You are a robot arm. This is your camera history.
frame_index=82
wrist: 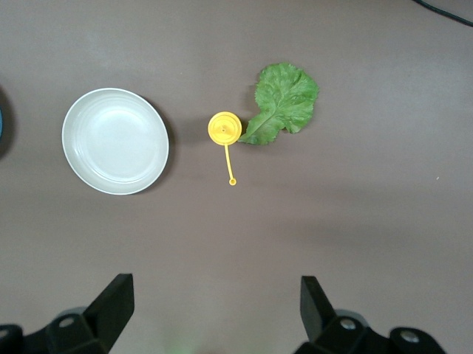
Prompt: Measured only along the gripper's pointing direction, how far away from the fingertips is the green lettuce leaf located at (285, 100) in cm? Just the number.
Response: 37.4

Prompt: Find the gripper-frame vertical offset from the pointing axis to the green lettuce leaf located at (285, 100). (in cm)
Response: 15.8 up

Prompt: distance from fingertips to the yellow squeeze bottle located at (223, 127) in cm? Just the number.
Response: 26.1

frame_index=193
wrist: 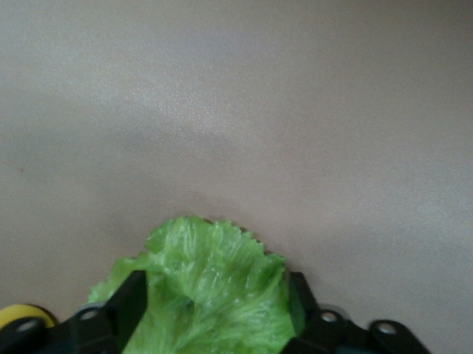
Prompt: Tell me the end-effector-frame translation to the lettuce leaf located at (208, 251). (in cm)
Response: 0.6 to the left, 2.1 up, 0.8 back

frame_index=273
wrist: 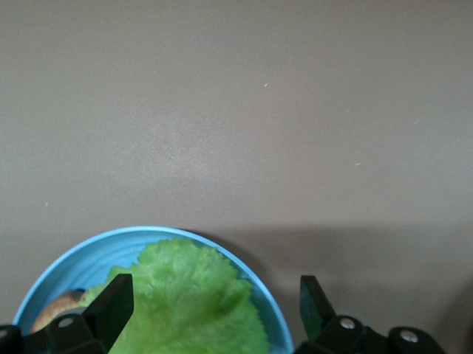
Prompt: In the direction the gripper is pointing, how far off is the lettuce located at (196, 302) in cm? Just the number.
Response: 1.8

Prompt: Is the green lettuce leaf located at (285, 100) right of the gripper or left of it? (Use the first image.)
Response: right

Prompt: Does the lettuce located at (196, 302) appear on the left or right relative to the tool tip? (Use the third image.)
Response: left

